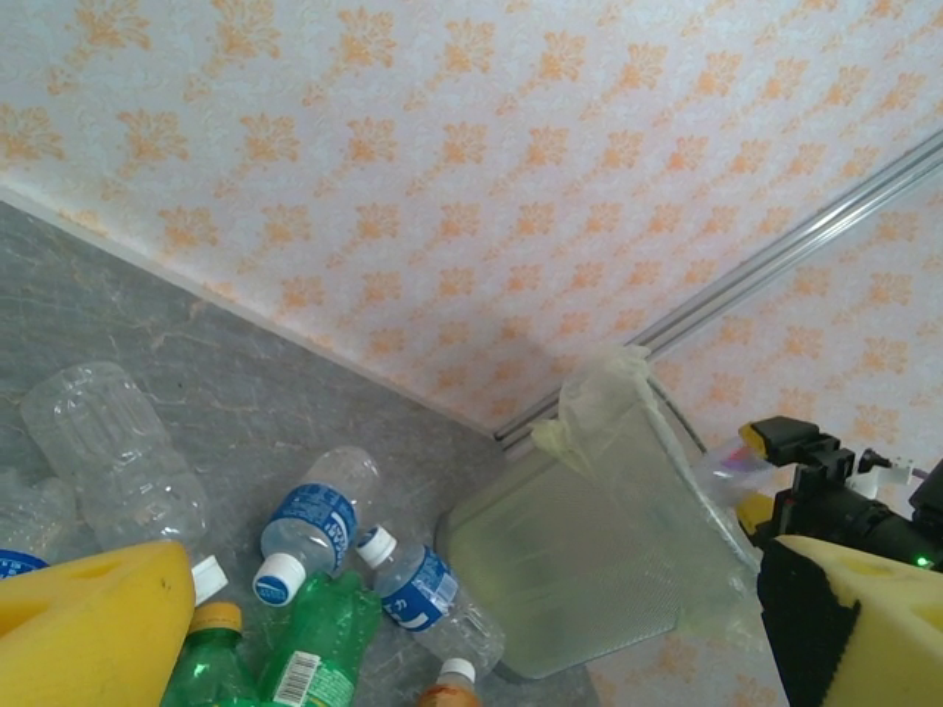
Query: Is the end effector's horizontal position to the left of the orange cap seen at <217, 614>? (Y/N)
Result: N
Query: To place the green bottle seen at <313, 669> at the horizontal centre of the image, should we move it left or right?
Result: right
